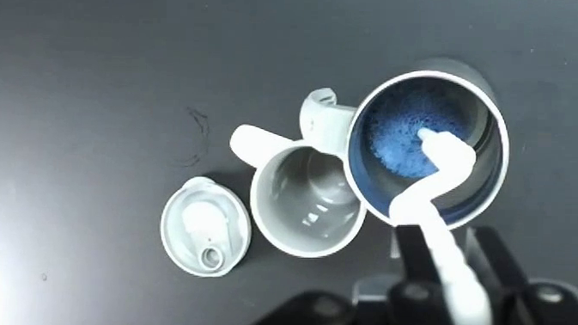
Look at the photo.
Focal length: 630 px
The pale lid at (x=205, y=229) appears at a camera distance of 600 mm.
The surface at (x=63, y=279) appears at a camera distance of 664 mm.
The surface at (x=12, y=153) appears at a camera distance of 654 mm.
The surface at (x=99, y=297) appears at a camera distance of 657 mm.
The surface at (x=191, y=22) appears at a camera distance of 584 mm.
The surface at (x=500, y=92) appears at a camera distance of 527 mm.
